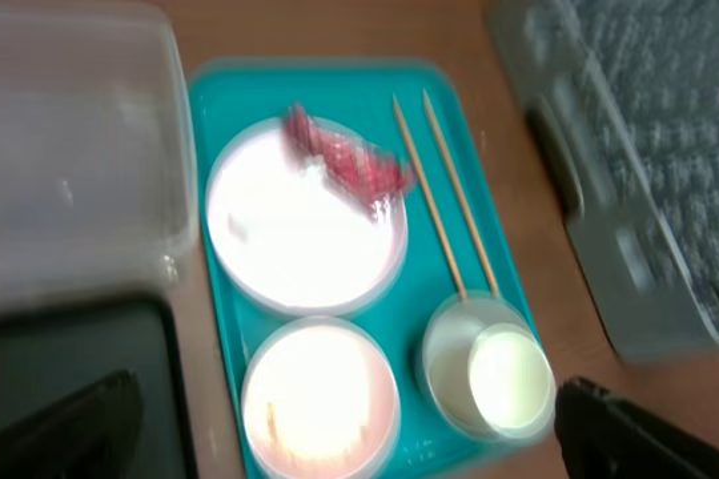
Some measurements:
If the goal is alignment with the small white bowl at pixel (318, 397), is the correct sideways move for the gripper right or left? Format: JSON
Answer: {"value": "left"}
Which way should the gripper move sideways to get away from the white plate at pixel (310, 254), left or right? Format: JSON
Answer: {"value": "right"}
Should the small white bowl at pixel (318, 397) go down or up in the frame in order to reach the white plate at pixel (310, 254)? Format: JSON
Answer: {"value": "up"}
